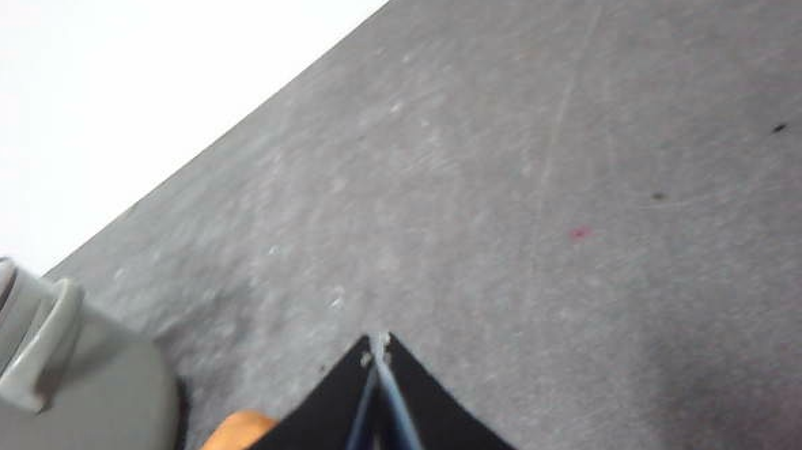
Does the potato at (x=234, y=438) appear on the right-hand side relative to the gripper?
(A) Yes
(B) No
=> (B)
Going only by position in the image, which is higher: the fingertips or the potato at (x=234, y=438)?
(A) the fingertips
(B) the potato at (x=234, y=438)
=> (A)
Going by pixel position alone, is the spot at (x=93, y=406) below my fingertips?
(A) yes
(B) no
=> (A)
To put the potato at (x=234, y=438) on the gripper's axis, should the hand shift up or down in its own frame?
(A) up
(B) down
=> (B)
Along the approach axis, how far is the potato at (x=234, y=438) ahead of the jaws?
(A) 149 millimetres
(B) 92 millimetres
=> (B)
